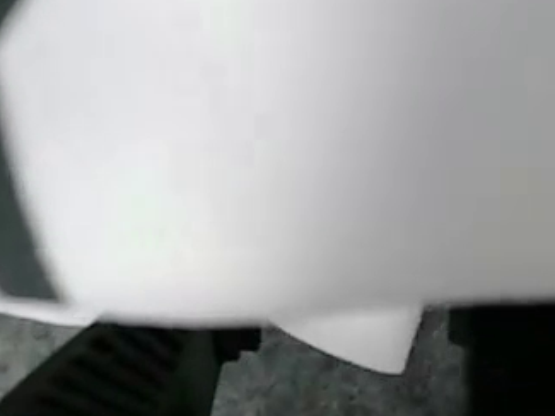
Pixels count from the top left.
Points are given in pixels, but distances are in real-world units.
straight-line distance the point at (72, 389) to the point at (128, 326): 1.3 cm
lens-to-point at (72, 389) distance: 9.7 cm
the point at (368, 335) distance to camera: 12.1 cm
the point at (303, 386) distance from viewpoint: 12.7 cm
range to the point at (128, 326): 10.8 cm
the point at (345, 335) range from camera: 12.1 cm
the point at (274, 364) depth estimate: 12.5 cm
